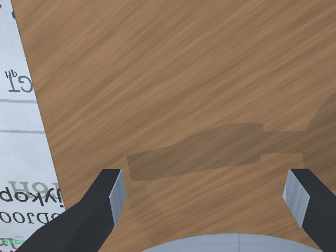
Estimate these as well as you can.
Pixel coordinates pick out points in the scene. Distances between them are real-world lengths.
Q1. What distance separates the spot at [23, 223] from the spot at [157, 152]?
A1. The straight-line distance between the spot at [23, 223] and the spot at [157, 152] is 10.4cm.

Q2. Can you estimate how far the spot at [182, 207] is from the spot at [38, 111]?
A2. Going straight from the spot at [38, 111] to the spot at [182, 207] covers 9.6cm.

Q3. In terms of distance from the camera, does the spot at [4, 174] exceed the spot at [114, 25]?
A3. Yes

